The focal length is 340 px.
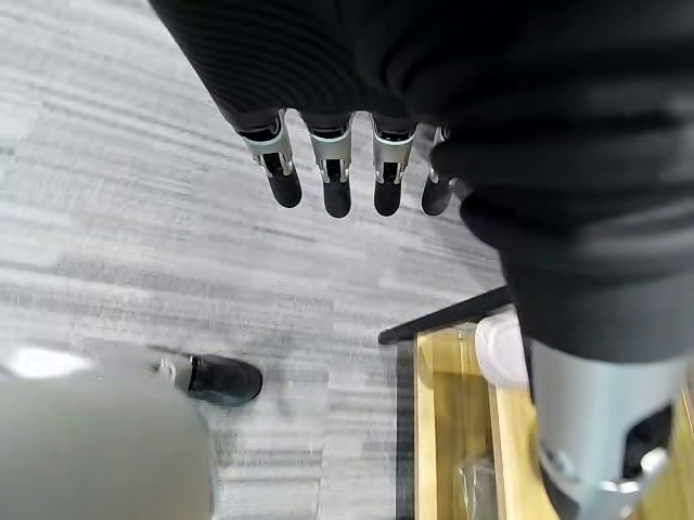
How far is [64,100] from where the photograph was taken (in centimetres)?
59.2

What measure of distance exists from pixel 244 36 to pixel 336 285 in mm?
614

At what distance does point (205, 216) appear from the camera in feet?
2.05

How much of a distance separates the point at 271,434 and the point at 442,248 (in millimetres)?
545

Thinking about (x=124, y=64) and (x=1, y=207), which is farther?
(x=124, y=64)

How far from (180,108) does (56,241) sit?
33.3cm

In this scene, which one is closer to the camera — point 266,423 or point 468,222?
point 468,222

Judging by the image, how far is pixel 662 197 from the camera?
0.05 meters

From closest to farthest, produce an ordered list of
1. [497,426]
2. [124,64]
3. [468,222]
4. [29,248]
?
[468,222] < [497,426] < [29,248] < [124,64]

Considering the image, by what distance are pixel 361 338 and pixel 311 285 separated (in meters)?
0.14

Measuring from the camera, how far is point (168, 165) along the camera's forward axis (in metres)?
0.63

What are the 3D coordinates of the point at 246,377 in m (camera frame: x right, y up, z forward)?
(-0.170, -0.154, 0.537)

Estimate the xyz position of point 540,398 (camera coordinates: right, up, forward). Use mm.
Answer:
(37, -24, 69)

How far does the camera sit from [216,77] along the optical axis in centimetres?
8.4

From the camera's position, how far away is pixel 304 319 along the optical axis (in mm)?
635

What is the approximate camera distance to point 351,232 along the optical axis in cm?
73.3

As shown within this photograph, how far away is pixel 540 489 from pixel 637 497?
39.4cm

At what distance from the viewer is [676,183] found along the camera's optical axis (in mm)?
44

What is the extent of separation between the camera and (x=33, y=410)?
0.443ft

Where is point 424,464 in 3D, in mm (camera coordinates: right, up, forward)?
(112, -295, 544)

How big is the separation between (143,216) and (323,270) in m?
0.33

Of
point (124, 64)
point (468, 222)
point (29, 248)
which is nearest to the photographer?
point (468, 222)
